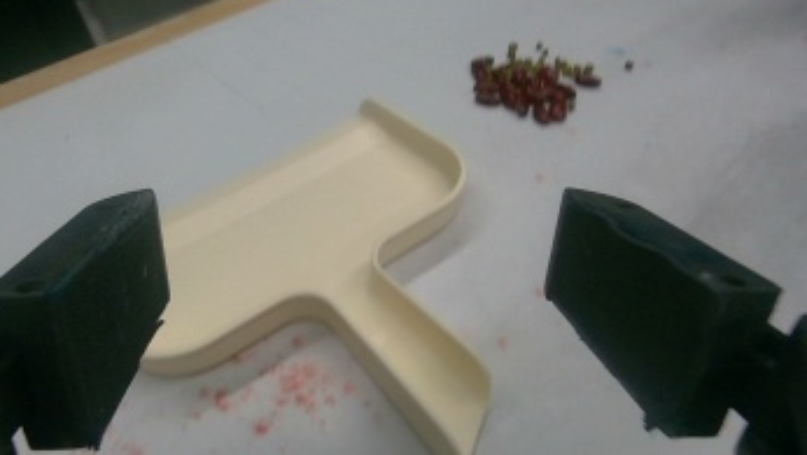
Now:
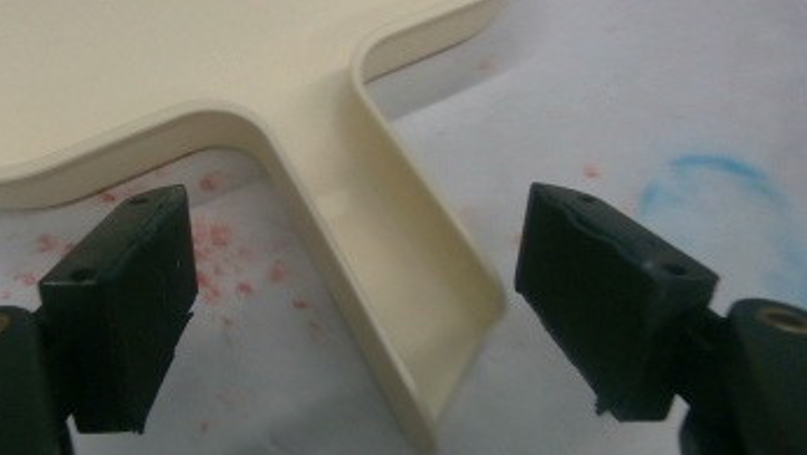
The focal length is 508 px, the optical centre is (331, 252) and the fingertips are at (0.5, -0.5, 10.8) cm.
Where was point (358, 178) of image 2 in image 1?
[389, 322]
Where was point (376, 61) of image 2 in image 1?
[387, 252]
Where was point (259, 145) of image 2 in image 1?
[325, 311]
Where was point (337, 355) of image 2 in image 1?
[394, 430]
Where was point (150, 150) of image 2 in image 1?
[260, 327]
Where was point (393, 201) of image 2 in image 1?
[413, 332]
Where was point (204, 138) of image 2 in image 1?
[291, 314]
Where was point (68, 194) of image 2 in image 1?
[215, 360]
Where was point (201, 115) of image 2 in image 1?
[290, 300]
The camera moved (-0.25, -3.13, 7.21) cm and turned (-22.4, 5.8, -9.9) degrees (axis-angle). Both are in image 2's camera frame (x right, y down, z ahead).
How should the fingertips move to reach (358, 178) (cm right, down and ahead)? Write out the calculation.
Match in image 1: (389, 322)
Lens distortion: small
With the camera's turn undone = (389, 322) rotated by (22.4, -5.8, 9.9) degrees = (342, 126)
Parallax in y = 126 - 178 = -52 px
Pixels from centre = 126 - 252 = -126 px
Depth = (focal length * move down - pixels from centre * move ahead) / parallax = (508 * (-3.13) - (-126) * 7.21) / (-52) = (-1590.04 - (-908.46)) / (-52) = -681.58 / (-52) = 13.1 cm
Right of the camera = (x - centre x) * depth / focal length = (358 - 331) * 13.1 / 508 = 0.7 cm
Down from the camera = (y - centre y) * depth / focal length = (178 - 252) * 13.1 / 508 = -1.9 cm
Offset = (right, down, depth) - fingertips = (0.7, -1.9, 13.1) - (0.5, -0.5, 10.8) = (0.2, -1.4, 2.3) cm
If I closed now, would that point be between the fingertips? no
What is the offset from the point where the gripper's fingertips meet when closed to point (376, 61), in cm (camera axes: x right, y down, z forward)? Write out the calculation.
Match in image 1: (387, 252)
Lens distortion: small
With the camera's turn undone = (387, 252) rotated by (22.4, -5.8, 9.9) degrees = (355, 50)
Parallax in x = 355 - 376 = -21 px
Pixels from centre = 355 - 331 = 24 px
Depth = (focal length * move right - pixels from centre * move ahead) / parallax = (508 * (-0.25) - 24 * 7.21) / (-21) = (-127 - 173.04) / (-21) = -300.04 / (-21) = 14.3 cm
Right of the camera = (x - centre x) * depth / focal length = (376 - 331) * 14.3 / 508 = 1.3 cm
Down from the camera = (y - centre y) * depth / focal length = (61 - 252) * 14.3 / 508 = -5.4 cm
Offset = (right, down, depth) - fingertips = (1.3, -5.4, 14.3) - (0.5, -0.5, 10.8) = (0.8, -4.9, 3.5) cm
If I closed now, would that point be between the fingertips? no
